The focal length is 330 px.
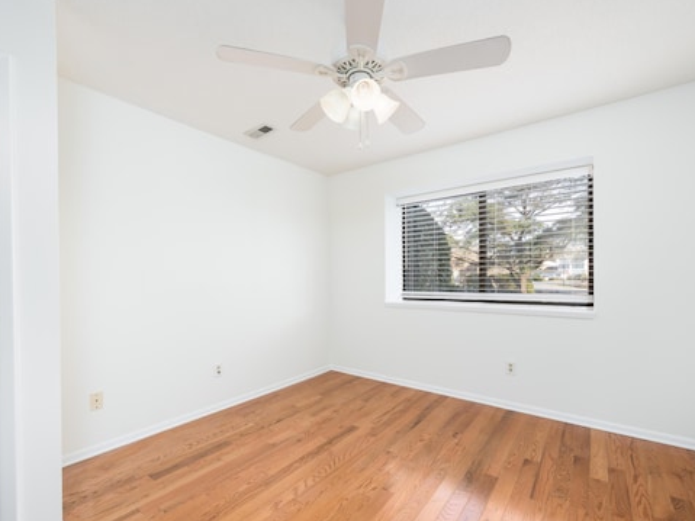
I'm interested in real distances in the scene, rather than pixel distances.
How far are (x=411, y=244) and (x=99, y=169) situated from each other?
2904 millimetres

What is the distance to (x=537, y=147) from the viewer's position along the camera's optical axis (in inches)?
111

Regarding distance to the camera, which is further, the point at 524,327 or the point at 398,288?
the point at 398,288

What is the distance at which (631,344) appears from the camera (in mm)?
2411

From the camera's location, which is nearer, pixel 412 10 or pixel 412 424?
pixel 412 10

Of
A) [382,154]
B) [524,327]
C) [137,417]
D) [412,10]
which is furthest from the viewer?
[382,154]

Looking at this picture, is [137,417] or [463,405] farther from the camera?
[463,405]

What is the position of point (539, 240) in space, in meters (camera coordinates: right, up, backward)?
(1.65, 0.16, -2.96)

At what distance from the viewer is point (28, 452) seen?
135 cm

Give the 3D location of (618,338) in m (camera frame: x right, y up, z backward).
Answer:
(1.97, -0.58, -2.46)

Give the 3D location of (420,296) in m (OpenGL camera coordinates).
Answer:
(0.79, -0.42, -3.69)

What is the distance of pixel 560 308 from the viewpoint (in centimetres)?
275

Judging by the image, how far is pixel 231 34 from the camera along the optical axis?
5.74ft

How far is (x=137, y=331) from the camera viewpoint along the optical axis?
2.38 m

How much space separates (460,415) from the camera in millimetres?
2738

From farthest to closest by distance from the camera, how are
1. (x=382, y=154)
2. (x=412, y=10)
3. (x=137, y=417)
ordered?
(x=382, y=154), (x=137, y=417), (x=412, y=10)

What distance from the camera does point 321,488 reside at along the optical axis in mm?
1788

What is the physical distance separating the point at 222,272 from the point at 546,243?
285 cm

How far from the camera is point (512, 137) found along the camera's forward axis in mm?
2936

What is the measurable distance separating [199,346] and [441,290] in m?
2.42

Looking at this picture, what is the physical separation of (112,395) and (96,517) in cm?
85

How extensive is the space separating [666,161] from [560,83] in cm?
92

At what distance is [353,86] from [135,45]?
4.33ft
